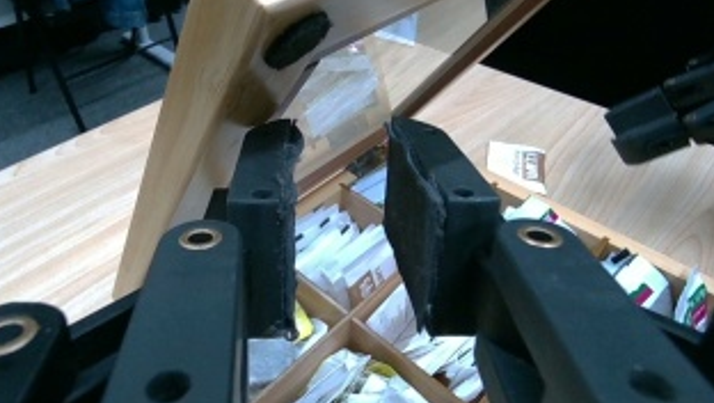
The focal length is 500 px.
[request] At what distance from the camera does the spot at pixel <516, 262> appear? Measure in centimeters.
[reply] around 7.3 centimeters
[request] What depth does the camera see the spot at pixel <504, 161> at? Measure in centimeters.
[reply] around 47.5 centimeters
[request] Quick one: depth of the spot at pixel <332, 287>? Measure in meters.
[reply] around 0.275 meters
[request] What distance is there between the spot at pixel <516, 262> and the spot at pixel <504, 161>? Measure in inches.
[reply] around 16.5 inches
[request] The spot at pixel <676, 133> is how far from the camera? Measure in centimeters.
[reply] around 34.7 centimeters
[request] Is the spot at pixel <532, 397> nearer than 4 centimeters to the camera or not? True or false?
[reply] false
